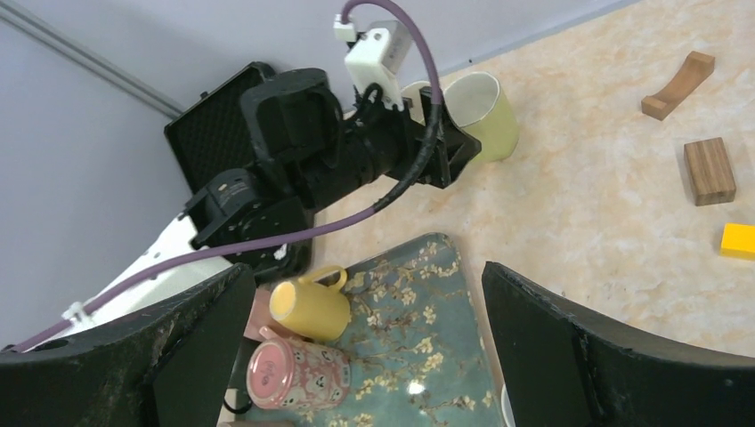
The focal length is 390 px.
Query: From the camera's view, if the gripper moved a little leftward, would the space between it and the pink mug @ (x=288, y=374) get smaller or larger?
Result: Smaller
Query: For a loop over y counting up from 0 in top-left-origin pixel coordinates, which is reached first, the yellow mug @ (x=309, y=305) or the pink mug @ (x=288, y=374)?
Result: The yellow mug
